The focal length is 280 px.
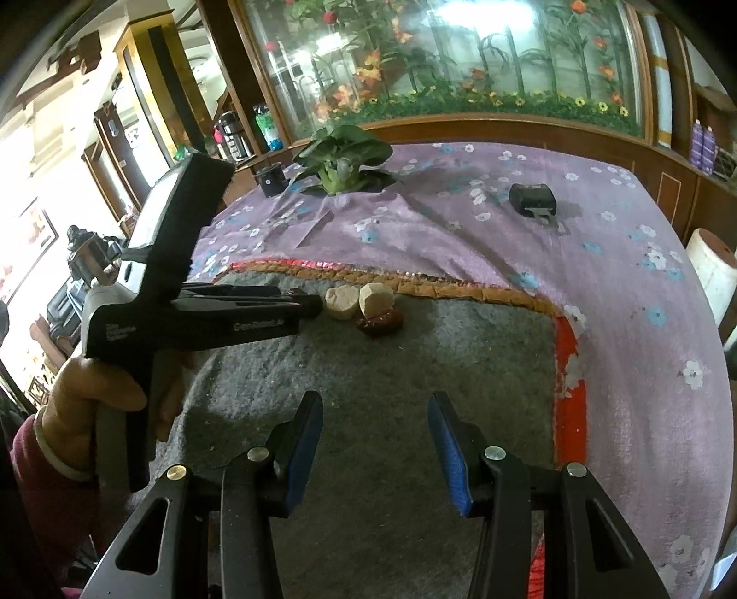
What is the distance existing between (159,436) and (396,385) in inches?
6.19

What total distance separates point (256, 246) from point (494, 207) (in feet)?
1.046

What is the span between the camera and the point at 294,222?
0.386 m

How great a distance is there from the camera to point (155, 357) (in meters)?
0.104

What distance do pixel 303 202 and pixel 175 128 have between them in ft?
6.844

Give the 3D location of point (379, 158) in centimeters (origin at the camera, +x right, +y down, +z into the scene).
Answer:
(1.2, -24.9, 36.6)

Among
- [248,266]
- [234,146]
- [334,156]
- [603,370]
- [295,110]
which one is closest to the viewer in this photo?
[603,370]

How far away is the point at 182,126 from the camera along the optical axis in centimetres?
140.1

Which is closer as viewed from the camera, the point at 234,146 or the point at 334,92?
the point at 334,92

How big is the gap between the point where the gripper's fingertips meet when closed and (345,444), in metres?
0.042

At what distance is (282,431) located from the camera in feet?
0.287

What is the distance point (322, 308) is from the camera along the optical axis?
0.764 feet

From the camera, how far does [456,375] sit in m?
0.161

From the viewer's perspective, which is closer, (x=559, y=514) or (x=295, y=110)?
(x=559, y=514)

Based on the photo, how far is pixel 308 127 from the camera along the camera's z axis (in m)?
1.226

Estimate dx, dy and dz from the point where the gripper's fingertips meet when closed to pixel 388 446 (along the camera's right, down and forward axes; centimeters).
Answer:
(0.8, 2.9, 1.7)

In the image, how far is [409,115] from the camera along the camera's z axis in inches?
39.66

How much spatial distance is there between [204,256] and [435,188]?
1.293ft

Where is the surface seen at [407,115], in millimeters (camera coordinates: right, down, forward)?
(161, -954, 1010)

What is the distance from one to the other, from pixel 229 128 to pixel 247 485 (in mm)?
2114

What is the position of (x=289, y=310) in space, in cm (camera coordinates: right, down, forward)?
(-4.7, -1.0, 15.7)

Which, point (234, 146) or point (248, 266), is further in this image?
point (234, 146)

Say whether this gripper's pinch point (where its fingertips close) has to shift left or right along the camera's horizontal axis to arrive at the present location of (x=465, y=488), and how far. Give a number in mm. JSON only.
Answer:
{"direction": "right", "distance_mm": 25}

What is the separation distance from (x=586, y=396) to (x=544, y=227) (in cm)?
19.5

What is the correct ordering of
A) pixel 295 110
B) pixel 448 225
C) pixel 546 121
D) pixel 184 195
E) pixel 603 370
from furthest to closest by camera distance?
pixel 295 110
pixel 546 121
pixel 448 225
pixel 603 370
pixel 184 195

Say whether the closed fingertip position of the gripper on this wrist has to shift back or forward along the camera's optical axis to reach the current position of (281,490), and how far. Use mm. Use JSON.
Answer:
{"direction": "back", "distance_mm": 66}

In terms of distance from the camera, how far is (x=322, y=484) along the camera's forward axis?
140 mm
